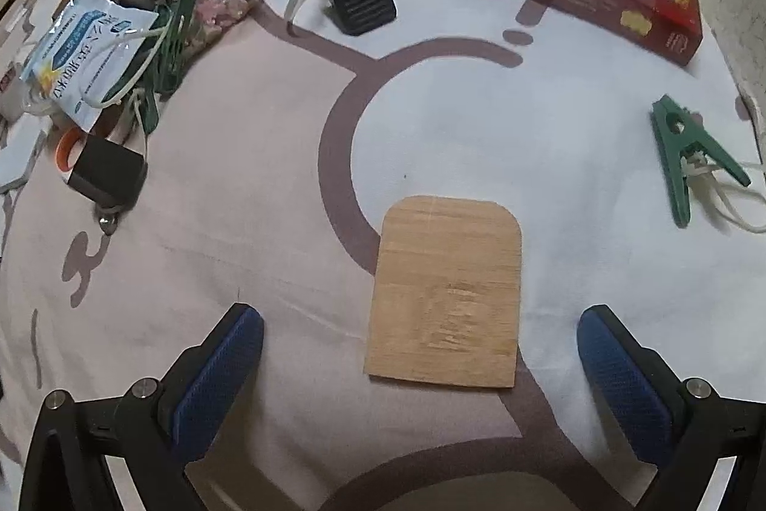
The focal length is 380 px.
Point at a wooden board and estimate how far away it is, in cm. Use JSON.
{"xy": [449, 293], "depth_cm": 9.4}
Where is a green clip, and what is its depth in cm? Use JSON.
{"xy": [685, 154], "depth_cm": 10.9}
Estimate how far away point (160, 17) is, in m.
0.12
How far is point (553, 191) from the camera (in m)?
0.11
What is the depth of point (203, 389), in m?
0.07
